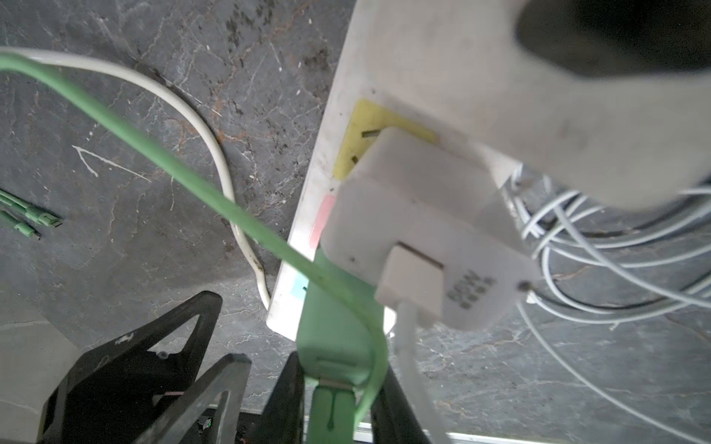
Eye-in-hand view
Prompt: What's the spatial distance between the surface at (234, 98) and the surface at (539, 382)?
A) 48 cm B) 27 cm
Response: B)

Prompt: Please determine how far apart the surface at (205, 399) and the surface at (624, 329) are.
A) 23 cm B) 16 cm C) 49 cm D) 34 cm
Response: A)

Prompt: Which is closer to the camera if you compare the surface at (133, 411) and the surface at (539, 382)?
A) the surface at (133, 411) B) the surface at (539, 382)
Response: A)

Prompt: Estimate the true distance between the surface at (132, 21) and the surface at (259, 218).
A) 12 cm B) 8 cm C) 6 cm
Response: A)

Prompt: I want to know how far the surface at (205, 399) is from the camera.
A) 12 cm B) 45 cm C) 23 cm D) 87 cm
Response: A)

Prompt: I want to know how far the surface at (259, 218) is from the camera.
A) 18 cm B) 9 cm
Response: A)

